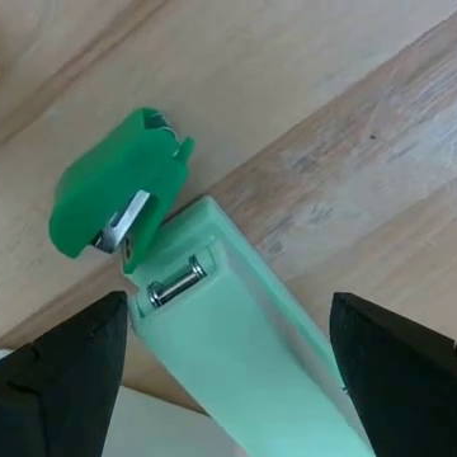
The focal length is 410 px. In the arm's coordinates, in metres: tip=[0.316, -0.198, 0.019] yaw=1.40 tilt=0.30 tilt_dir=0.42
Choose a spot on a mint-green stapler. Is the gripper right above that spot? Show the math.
Mint-green stapler: at (236, 343)
Where the gripper would land: (226, 304)
Offset right in the image ~ -0.002 m
Offset up in the image ~ 0.004 m
Image right, in the arm's axes = (cos(yaw), sin(yaw)) = (cos(1.40), sin(1.40)) = (0.170, 0.985)
Image up, in the arm's axes = (-sin(yaw), cos(yaw)) = (-0.985, 0.170)
Move = offset right * image right + offset up * image up = -0.002 * (0.170, 0.985) + 0.004 * (-0.985, 0.170) = (-0.004, -0.001) m
New position = tip + move = (0.316, -0.198) + (-0.004, -0.001) = (0.312, -0.199) m
Length of the move = sqrt((-0.004)**2 + (-0.001)**2) = 0.004 m
Lined up (within 0.02 m)? 0.004 < 0.02, so yes
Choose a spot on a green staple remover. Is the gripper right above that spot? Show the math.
Green staple remover: at (112, 205)
Where the gripper would land: (226, 304)
Offset right in the image ~ -0.026 m
Offset up in the image ~ 0.030 m
Image right, in the arm's axes = (cos(yaw), sin(yaw)) = (cos(1.40), sin(1.40)) = (0.170, 0.985)
Image up, in the arm's axes = (-sin(yaw), cos(yaw)) = (-0.985, 0.170)
Move = offset right * image right + offset up * image up = -0.026 * (0.170, 0.985) + 0.030 * (-0.985, 0.170) = (-0.034, -0.021) m
New position = tip + move = (0.316, -0.198) + (-0.034, -0.021) = (0.282, -0.219) m
Length of the move = sqrt((-0.034)**2 + (-0.021)**2) = 0.040 m
Lined up (within 0.02 m)? 0.040 >= 0.02, so no
